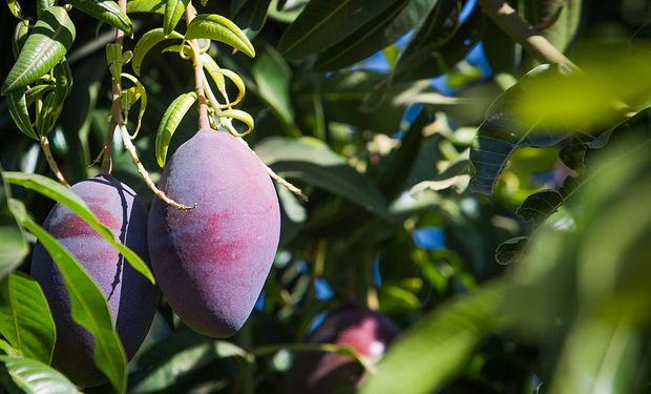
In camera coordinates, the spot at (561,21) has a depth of 138.3 cm.
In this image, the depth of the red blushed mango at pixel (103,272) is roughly 93.1 cm.
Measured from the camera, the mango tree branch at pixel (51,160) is 99.4 cm away.
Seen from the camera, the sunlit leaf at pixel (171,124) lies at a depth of 97.2 cm.
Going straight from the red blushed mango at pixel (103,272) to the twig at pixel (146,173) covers 5.7 cm.
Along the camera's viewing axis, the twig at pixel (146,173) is 93.8 cm out.
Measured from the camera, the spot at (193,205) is 93.0 cm away.
